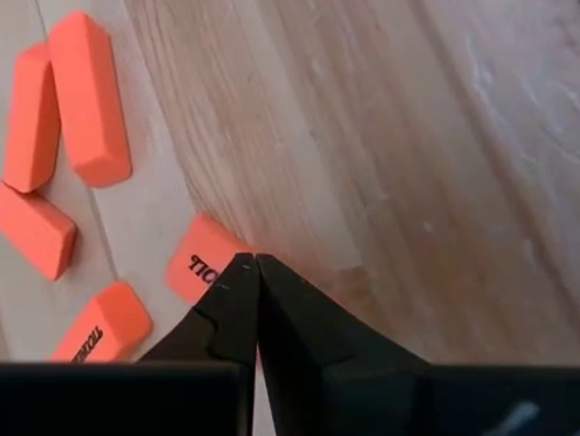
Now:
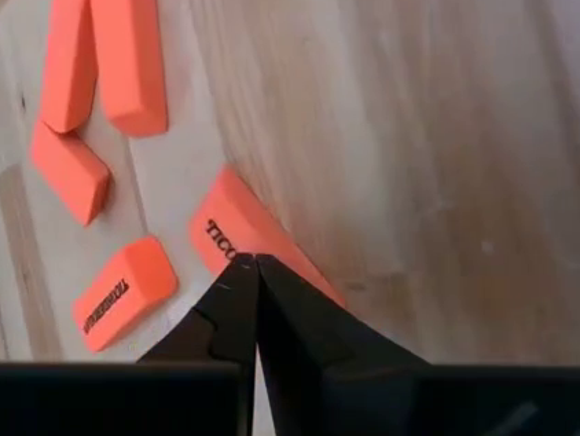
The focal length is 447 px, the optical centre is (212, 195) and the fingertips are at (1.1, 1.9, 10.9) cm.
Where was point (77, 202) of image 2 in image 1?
[45, 257]
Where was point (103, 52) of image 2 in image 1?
[66, 112]
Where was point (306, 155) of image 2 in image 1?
[264, 178]
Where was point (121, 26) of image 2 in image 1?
[83, 85]
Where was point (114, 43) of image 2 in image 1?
[77, 100]
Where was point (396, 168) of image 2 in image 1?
[342, 174]
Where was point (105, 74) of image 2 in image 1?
[68, 130]
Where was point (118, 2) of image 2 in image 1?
[79, 64]
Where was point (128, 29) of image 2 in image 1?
[90, 86]
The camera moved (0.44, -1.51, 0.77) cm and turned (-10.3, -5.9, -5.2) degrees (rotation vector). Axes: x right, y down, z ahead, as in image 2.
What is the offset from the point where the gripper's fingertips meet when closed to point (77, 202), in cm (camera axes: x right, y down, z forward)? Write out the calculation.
Same point in image 1: (45, 257)
Lens distortion: small
With the camera's turn undone = (45, 257) rotated by (10.3, 5.9, 5.2) degrees = (95, 163)
Parallax in y = 163 - 202 = -39 px
Pixels from centre = 163 - 195 = -32 px
Depth = (focal length * move down - pixels from centre * move ahead) / parallax = (447 * (-1.51) - (-32) * 0.77) / (-39) = (-674.97 - (-24.64)) / (-39) = -650.33 / (-39) = 16.7 cm
Right of the camera = (x - centre x) * depth / focal length = (77 - 212) * 16.7 / 447 = -5.0 cm
Down from the camera = (y - centre y) * depth / focal length = (202 - 195) * 16.7 / 447 = 0.3 cm
From the fingertips = (right, down, depth) - fingertips = (-5.0, 0.3, 16.7) - (1.1, 1.9, 10.9) = (-6.1, -1.6, 5.8) cm
Between the fingers? no
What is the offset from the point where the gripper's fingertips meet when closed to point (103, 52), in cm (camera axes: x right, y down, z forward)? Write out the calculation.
Same point in image 1: (66, 112)
Lens distortion: small
With the camera's turn undone = (66, 112) rotated by (10.3, 5.9, 5.2) degrees = (121, 17)
Parallax in y = 17 - 52 = -35 px
Pixels from centre = 17 - 195 = -178 px
Depth = (focal length * move down - pixels from centre * move ahead) / parallax = (447 * (-1.51) - (-178) * 0.77) / (-35) = (-674.97 - (-137.06)) / (-35) = -537.91 / (-35) = 15.4 cm
Right of the camera = (x - centre x) * depth / focal length = (103 - 212) * 15.4 / 447 = -3.8 cm
Down from the camera = (y - centre y) * depth / focal length = (52 - 195) * 15.4 / 447 = -4.9 cm
From the fingertips = (right, down, depth) - fingertips = (-3.8, -4.9, 15.4) - (1.1, 1.9, 10.9) = (-4.9, -6.8, 4.5) cm
Between the fingers? no
